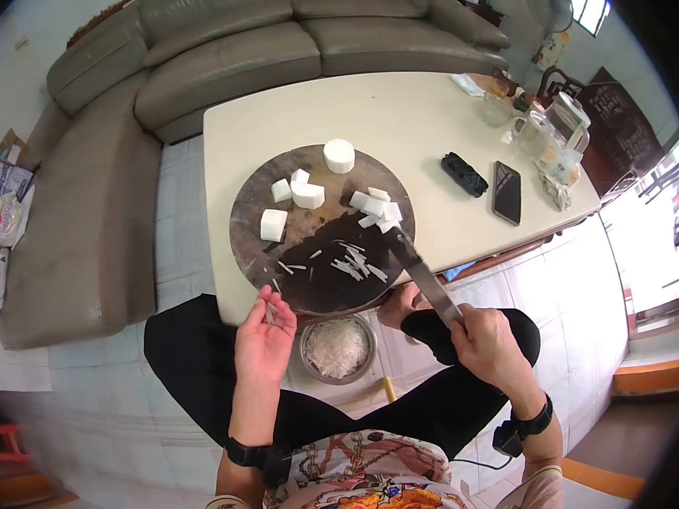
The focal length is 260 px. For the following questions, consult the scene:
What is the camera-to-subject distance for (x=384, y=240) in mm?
413

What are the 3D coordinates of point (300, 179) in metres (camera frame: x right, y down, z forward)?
(-0.064, -0.127, 0.426)

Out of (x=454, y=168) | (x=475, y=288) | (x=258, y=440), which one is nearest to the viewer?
(x=258, y=440)

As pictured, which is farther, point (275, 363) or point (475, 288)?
point (475, 288)

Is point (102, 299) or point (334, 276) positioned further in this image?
point (102, 299)

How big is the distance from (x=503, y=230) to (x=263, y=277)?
0.483m

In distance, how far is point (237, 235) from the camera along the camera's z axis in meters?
0.407

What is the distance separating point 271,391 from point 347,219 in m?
0.283

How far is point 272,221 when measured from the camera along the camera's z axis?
394mm

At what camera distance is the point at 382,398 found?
0.785m

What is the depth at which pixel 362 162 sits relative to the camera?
1.533 ft

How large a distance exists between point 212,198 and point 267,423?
1.402 feet

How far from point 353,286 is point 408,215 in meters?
0.154

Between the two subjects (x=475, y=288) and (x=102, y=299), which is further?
(x=475, y=288)

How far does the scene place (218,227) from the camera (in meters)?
0.459

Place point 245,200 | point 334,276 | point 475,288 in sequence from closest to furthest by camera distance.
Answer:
point 334,276 < point 245,200 < point 475,288

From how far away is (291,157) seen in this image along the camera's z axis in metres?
0.466

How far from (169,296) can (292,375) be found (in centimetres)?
56.2

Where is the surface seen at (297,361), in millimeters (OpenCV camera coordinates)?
(-129, 339, 775)

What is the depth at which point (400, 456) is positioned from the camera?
11.99 inches

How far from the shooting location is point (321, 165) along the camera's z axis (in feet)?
1.499

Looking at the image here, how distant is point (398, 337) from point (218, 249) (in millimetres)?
677

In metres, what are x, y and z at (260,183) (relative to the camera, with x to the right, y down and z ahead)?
(-0.138, -0.129, 0.441)
